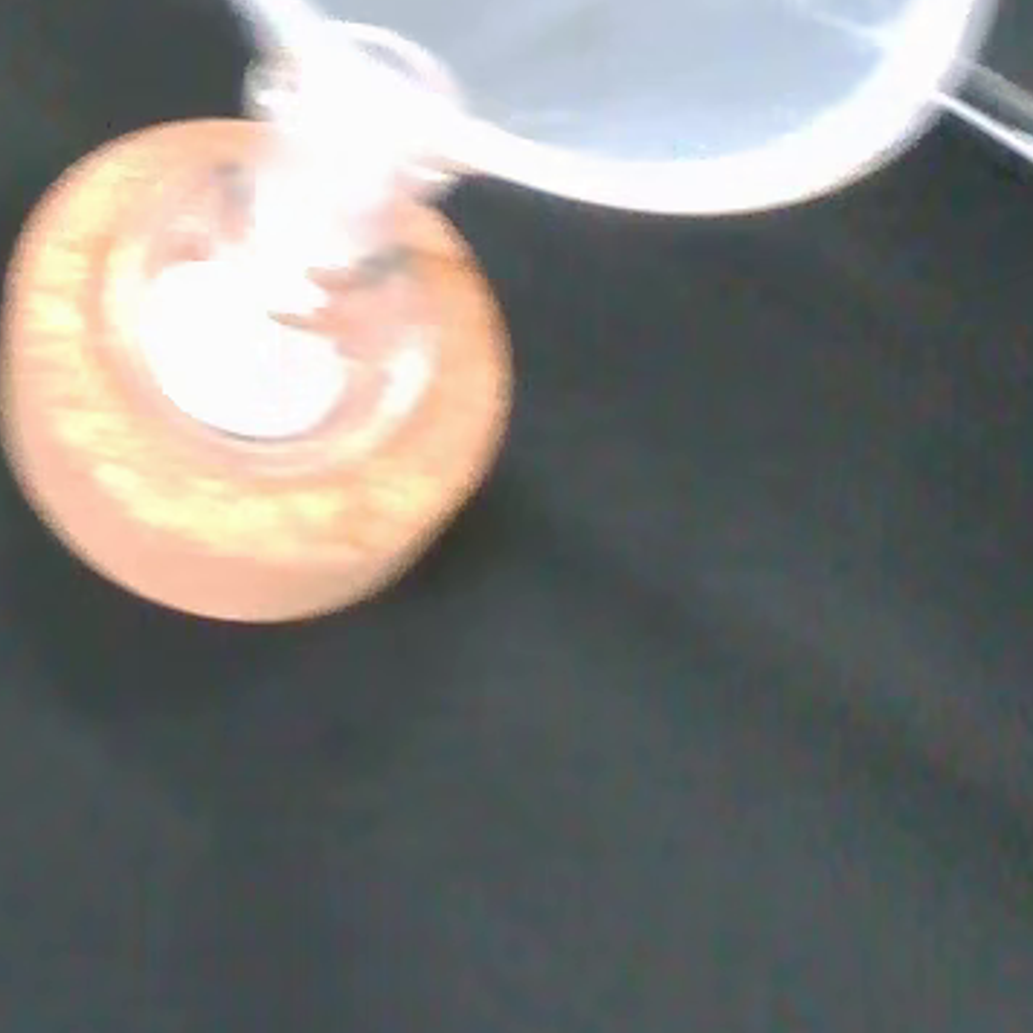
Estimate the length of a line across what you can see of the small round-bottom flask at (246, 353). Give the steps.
True size ≈ 8.2 cm
Edges: (193, 123), (307, 615)
Apparent size = √((307 − 193)² + (615 − 123)²) = 505 px
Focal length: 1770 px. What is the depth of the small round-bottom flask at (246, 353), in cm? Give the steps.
Depth = focal length × true size / apparent size = 1770 × 8.2 / 505 = 28.7 cm
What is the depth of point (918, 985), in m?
0.292
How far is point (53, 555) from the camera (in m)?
0.285
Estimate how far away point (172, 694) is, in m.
0.281
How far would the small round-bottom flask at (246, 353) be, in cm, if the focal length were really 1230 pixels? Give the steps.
Depth = focal length × true size / apparent size = 1230 × 8.2 / 505 = 20.0 cm
